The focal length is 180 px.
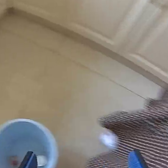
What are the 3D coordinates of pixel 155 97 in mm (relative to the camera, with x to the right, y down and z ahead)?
(493, 81, 1174)

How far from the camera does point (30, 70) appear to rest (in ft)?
3.394

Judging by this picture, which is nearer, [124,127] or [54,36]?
[124,127]

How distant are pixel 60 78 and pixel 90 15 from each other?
40.5 cm

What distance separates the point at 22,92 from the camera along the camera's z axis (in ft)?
3.153

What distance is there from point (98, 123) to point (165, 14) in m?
0.678

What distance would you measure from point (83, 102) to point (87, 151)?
27.4 centimetres

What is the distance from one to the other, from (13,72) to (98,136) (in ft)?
1.992

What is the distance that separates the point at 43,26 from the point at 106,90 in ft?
2.024

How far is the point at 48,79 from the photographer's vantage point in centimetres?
103.5

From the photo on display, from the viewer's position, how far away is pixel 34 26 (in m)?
1.184

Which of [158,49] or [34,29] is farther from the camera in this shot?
[34,29]

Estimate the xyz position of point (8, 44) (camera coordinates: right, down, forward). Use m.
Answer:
(-0.481, -0.261, 1.072)

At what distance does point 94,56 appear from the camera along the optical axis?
3.893 feet

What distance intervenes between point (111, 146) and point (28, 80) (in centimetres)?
62.9

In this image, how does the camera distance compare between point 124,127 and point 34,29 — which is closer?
point 124,127

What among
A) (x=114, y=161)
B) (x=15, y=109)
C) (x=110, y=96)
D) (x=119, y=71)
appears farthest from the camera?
(x=119, y=71)

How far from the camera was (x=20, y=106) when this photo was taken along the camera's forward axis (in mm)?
925

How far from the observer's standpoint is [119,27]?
97.3cm

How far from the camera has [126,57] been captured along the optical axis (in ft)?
3.757

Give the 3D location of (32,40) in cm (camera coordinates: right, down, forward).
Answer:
(-33.3, -29.2, 113.1)

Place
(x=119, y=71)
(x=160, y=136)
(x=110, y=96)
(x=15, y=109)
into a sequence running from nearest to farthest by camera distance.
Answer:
(x=160, y=136)
(x=15, y=109)
(x=110, y=96)
(x=119, y=71)

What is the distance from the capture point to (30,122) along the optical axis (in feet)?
2.101
